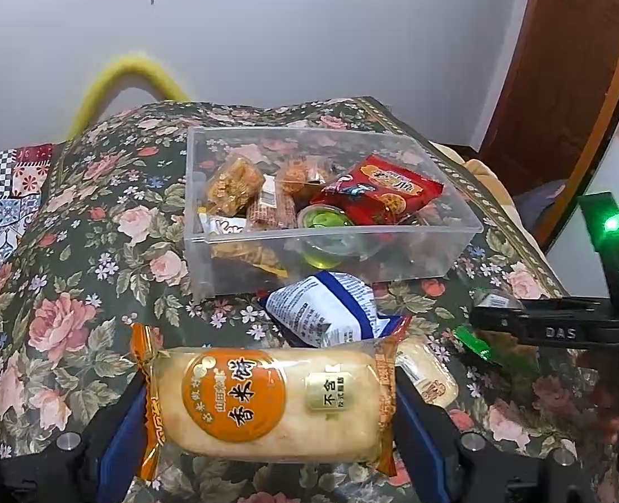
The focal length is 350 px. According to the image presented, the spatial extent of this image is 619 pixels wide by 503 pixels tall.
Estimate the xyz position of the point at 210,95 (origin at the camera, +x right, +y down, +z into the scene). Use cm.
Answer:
(-40.3, -67.9, 132.9)

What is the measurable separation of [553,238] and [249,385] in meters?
1.523

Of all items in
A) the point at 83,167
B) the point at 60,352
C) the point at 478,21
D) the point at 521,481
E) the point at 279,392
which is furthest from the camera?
the point at 478,21

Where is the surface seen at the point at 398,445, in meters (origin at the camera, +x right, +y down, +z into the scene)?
(0.026, 0.053, 0.083)

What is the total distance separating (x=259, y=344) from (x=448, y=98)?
2136mm

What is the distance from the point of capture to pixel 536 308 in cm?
26.3

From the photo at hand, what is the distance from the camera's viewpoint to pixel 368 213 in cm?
29.2

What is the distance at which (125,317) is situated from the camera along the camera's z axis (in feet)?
0.804

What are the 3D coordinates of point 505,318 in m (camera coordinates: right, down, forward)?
(0.150, 0.047, 0.227)

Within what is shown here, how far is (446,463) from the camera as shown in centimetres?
6.1

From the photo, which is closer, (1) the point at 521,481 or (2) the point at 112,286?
(1) the point at 521,481

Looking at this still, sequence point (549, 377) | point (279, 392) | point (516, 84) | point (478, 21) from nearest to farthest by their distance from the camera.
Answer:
point (279, 392) < point (549, 377) < point (478, 21) < point (516, 84)

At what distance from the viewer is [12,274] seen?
26.9cm

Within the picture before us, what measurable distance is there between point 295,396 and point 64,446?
0.064 metres

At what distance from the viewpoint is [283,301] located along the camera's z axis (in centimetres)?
25.2

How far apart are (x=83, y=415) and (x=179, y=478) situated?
87 mm

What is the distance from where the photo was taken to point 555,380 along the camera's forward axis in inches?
9.93

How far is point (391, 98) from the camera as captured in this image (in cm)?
173.0

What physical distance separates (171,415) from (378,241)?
0.680ft

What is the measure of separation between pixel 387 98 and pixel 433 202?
161.5 centimetres

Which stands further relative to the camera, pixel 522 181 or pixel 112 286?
pixel 522 181

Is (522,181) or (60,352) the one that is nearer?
(60,352)

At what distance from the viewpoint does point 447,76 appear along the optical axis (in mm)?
1750
